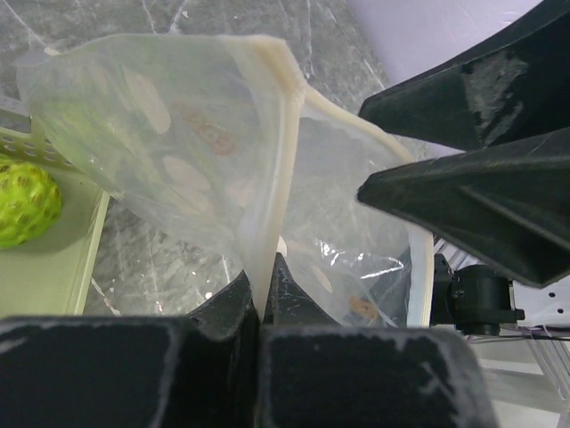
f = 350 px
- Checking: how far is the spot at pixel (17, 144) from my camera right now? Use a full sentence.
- In this image, the depth of the spot at pixel (17, 144) is roughly 28.5 cm.
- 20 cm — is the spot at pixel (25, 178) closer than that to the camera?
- Nope.
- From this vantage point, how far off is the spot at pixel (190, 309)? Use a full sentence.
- The distance between the lens and the spot at pixel (190, 309) is 8.7 cm.
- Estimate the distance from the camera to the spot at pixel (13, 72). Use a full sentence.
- The distance between the lens and the spot at pixel (13, 72) is 33.2 cm.
